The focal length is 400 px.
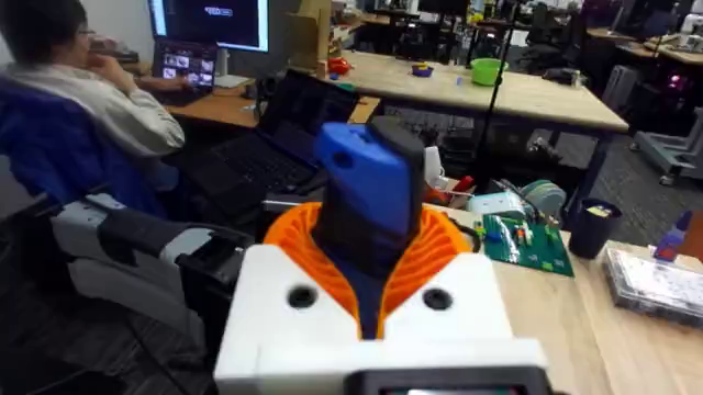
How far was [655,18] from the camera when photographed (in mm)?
4280

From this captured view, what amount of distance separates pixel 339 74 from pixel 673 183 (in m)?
2.64

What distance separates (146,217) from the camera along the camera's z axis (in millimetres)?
448

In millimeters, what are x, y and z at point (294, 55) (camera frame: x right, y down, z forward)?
(-314, -701, 2058)

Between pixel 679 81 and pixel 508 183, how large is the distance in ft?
12.02

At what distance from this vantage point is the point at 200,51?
6.122 ft

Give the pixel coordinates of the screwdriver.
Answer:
(374,192)

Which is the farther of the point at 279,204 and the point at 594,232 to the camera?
the point at 594,232

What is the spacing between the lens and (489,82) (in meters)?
2.27

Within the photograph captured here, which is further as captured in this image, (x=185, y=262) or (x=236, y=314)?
(x=185, y=262)

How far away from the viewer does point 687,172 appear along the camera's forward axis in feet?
9.77

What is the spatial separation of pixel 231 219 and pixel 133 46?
6.199 feet

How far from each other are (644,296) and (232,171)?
87.7 centimetres

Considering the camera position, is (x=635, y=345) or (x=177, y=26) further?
(x=177, y=26)

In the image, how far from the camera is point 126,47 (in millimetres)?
2145

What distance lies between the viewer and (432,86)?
2161mm

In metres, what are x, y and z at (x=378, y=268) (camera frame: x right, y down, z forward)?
(0.008, 0.027, 0.140)

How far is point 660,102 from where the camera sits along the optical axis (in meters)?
3.67
